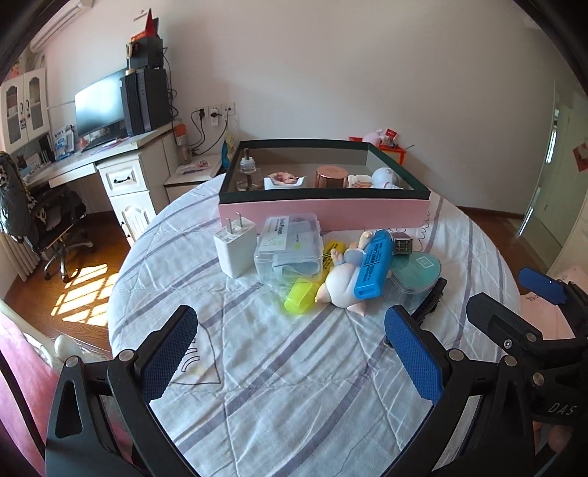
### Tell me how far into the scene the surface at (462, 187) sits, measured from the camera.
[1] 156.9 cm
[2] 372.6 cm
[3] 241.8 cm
1

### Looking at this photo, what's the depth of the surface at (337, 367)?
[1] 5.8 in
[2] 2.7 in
1

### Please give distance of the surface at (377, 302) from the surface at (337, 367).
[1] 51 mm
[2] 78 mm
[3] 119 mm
2

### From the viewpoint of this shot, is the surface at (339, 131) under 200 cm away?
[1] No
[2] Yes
2

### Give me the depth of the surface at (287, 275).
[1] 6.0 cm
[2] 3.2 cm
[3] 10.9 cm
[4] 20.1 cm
4

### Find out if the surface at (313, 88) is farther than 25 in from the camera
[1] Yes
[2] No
1

